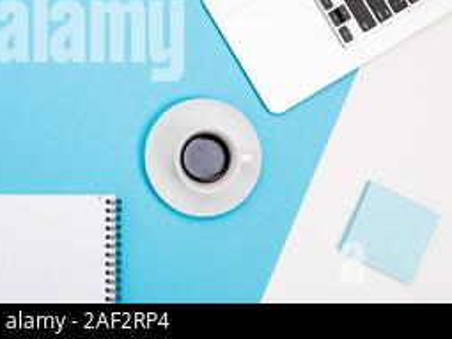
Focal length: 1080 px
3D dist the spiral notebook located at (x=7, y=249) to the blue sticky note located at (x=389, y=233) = 38.7 cm
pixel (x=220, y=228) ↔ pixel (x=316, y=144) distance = 13.0 cm
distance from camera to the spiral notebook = 108.0 cm
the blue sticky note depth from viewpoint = 109.7 cm
